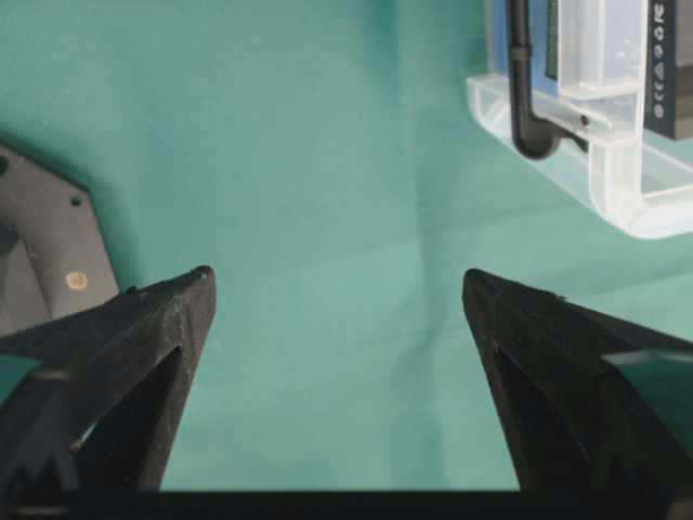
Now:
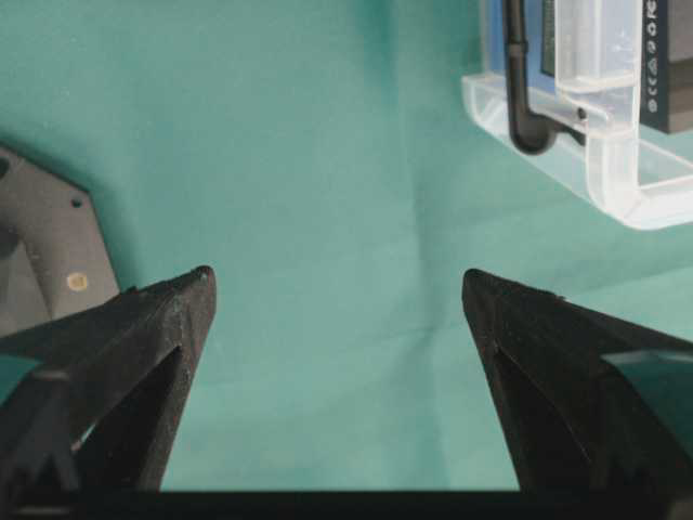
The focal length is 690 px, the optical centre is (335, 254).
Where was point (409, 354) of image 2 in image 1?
[410, 356]
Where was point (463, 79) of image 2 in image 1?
[468, 80]
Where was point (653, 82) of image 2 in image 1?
[660, 87]
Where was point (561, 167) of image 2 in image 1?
[564, 173]
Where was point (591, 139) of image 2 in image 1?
[594, 146]
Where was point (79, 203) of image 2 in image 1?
[79, 202]
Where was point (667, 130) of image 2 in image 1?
[674, 137]
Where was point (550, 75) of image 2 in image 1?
[554, 79]
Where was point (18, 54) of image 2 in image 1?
[19, 52]
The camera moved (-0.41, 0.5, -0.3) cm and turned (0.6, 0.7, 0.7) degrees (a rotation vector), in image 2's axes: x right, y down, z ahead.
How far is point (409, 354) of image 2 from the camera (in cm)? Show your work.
Match in image 1: (410, 356)
Lens distortion: small
With the camera's turn undone = (410, 356) rotated by (-0.6, -0.7, -0.7) degrees = (403, 362)
Disparity in y = 362 − 354 = 8 px, too small to triangulate
Depth by eye ≈ 46.6 cm
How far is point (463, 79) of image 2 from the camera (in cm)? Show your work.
Match in image 1: (468, 80)
Lens distortion: small
With the camera's turn undone = (468, 80) rotated by (-0.6, -0.7, -0.7) degrees = (457, 86)
Disparity in y = 86 − 79 = 7 px, too small to triangulate
Depth by eye ≈ 39.4 cm
